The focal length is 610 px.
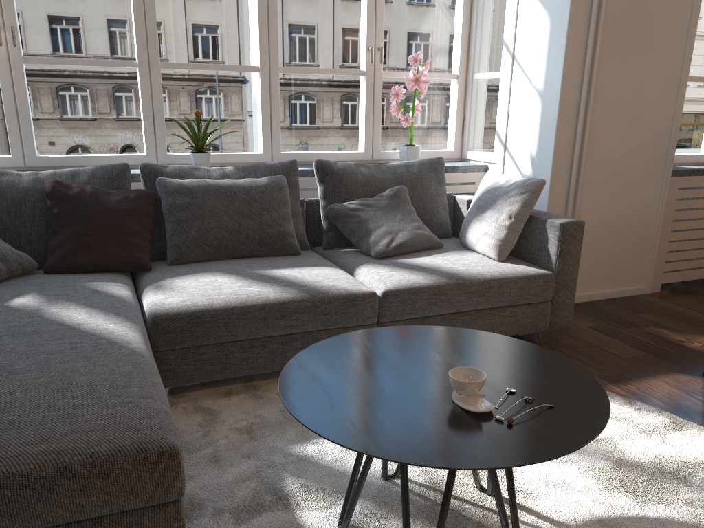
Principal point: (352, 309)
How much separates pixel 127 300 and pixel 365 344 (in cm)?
109

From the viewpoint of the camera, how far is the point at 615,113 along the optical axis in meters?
3.55

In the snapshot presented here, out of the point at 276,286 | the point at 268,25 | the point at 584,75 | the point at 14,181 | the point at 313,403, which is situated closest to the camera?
the point at 313,403

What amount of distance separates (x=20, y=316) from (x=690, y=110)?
48.8m

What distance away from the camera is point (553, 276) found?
2982 mm

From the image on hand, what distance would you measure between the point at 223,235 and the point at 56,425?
1629mm

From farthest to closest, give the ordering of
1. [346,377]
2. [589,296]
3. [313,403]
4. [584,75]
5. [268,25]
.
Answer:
[589,296], [268,25], [584,75], [346,377], [313,403]

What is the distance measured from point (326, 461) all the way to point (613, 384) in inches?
55.9

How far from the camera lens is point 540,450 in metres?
1.28

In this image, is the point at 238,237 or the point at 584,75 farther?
the point at 584,75

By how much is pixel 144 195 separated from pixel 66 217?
1.18 feet

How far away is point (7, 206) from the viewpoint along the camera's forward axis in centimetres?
271

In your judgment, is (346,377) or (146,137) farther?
(146,137)

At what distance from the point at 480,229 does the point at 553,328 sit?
63 cm

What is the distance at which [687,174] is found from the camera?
3.90 meters

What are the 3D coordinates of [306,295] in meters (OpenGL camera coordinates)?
(-0.19, 0.06, -2.54)

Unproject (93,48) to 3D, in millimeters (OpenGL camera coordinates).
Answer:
(-21796, 22057, -51329)

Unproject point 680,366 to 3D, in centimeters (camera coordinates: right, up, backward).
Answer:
(157, -27, -291)

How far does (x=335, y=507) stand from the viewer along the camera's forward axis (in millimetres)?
1831

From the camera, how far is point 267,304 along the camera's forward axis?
2.46 meters

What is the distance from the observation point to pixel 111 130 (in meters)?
53.2

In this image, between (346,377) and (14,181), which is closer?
(346,377)

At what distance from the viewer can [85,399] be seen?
1.56 meters
